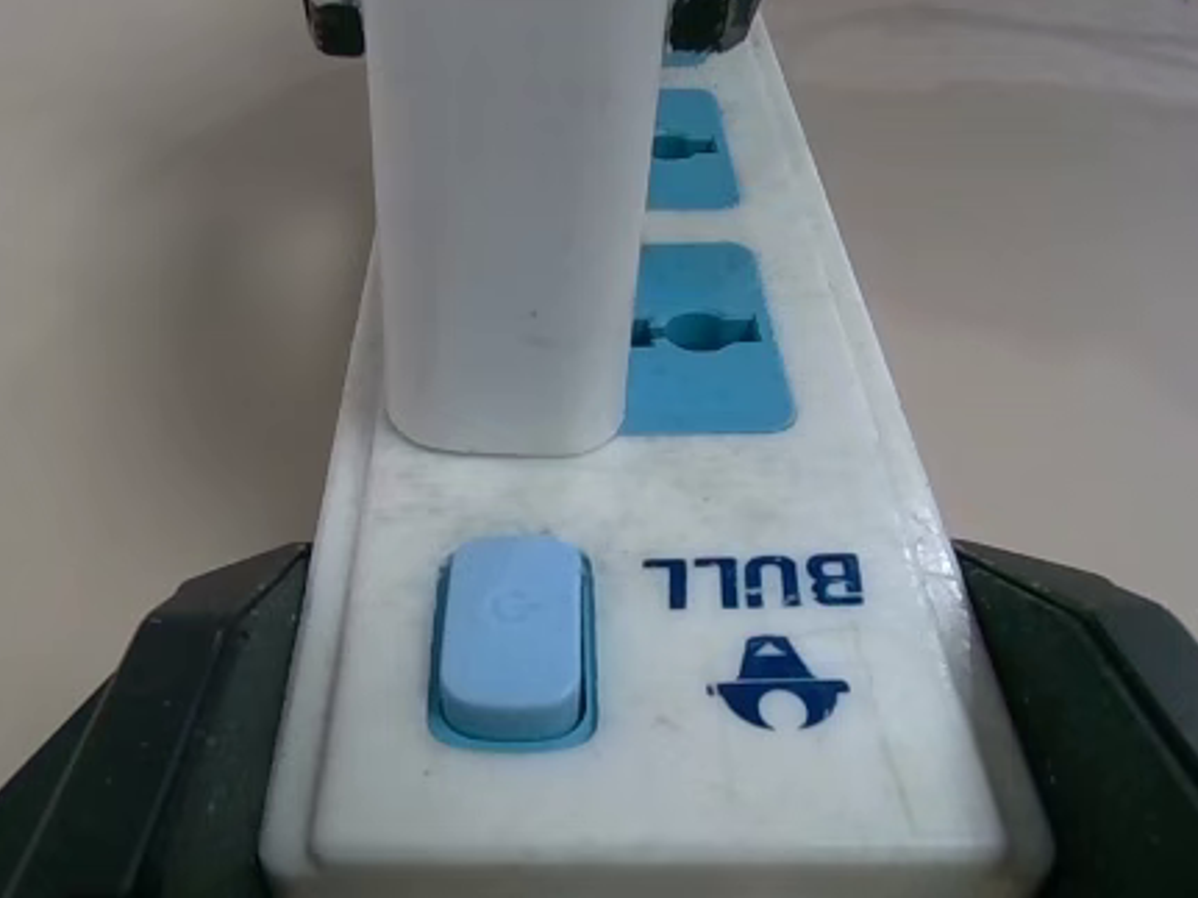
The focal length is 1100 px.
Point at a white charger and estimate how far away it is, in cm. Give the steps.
Position in the image: (504, 162)
Endpoints: (373, 144), (651, 144)
Size in the image = 651 - 373 = 278 px
Actual size ~ 2.1 cm
Depth = focal length * actual size / size in the image = 1100 * 2.1 / 278 = 8.3 cm
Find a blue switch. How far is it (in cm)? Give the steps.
Position in the image: (510, 643)
Endpoints: (432, 642), (593, 642)
Size in the image = 593 - 432 = 161 px
Actual size ~ 1.3 cm
Depth = focal length * actual size / size in the image = 1100 * 1.3 / 161 = 8.9 cm
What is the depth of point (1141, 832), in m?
0.068
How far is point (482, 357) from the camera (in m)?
0.096
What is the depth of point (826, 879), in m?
0.077
